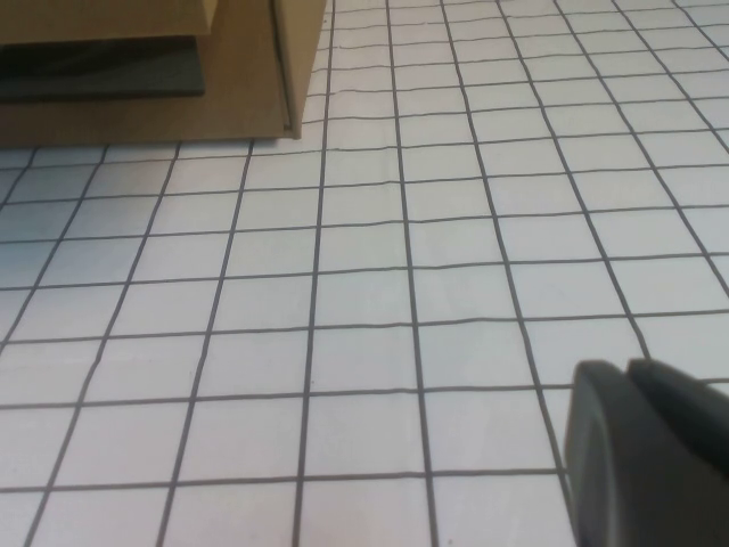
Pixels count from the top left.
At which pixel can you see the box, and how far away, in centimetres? (172, 80), 41.3 cm
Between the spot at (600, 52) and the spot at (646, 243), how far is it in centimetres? 21.9 cm.
